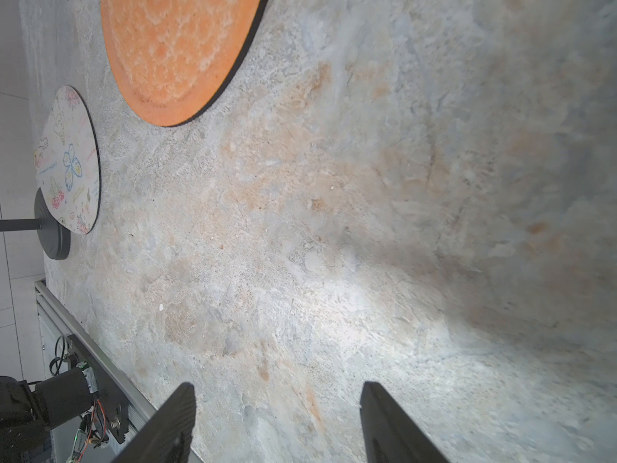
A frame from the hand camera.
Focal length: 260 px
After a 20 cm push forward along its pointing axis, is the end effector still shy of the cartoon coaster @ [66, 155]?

yes

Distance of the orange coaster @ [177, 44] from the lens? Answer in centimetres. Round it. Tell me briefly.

Roughly 20 cm.

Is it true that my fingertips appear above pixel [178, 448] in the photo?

Yes.

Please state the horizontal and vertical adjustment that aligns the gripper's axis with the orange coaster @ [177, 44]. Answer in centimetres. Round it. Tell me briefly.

8 cm left and 13 cm up.

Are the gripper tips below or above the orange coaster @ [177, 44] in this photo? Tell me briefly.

The gripper tips appear below the orange coaster @ [177, 44] in the photo.

